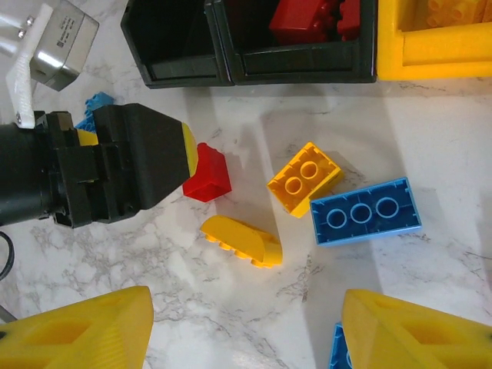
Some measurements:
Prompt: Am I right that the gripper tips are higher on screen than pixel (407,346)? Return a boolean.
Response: True.

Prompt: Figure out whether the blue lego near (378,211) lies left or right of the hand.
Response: Right, no doubt.

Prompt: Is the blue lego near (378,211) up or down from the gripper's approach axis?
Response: Move the gripper down.

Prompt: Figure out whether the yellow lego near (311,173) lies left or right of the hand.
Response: Right, no doubt.

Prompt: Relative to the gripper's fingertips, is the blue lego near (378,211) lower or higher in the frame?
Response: The blue lego near (378,211) is higher in the frame.

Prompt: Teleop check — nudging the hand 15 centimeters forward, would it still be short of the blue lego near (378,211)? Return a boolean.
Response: False

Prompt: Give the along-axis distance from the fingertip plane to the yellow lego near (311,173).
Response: The yellow lego near (311,173) is 13.8 centimeters ahead.

